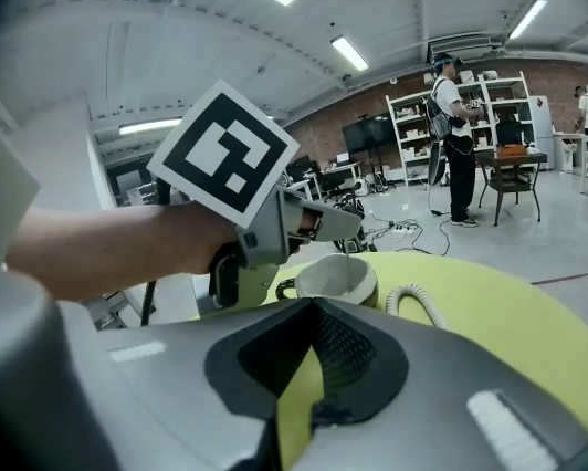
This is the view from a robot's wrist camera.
Query: Which one is more distant from the lens: the point at column 307, row 221 or the point at column 325, row 95?
Result: The point at column 325, row 95.
Query: What depth would a depth sensor at the camera report for the point at column 353, row 300 (m)?
Result: 0.15 meters.
Query: How far does the camera sit from the point at column 306, row 148 (m)?
Result: 4.47 meters.
Query: camera to the point at column 254, row 258 distance pls
Give it in m.
Result: 0.13 meters.
Query: Looking at this photo, what's the depth of the point at column 361, row 211 (m)?
Result: 2.18 meters.
Query: Less than 1.8 meters between the lens and the point at column 327, row 161?
Result: Nope.
Query: What's the length of the vector from the point at column 353, row 300 to the point at column 325, row 95 (m)?
Result: 4.88 meters.
